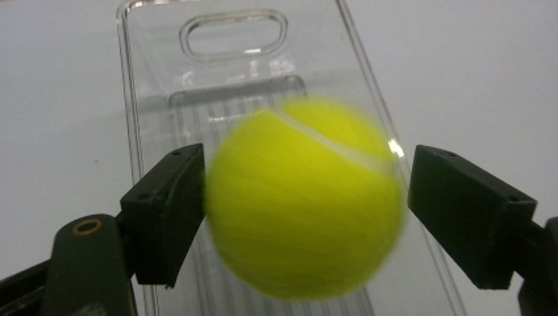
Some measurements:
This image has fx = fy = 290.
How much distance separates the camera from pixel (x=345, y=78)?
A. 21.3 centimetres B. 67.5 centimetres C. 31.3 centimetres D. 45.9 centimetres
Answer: A
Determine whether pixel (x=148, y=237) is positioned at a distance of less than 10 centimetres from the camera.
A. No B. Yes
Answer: B
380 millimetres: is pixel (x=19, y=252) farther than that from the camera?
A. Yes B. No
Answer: B
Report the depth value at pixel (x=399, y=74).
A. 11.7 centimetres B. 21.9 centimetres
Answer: B
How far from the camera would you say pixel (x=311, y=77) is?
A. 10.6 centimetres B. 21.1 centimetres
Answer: B
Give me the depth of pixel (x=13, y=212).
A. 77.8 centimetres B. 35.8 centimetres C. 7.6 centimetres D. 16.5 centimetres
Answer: D
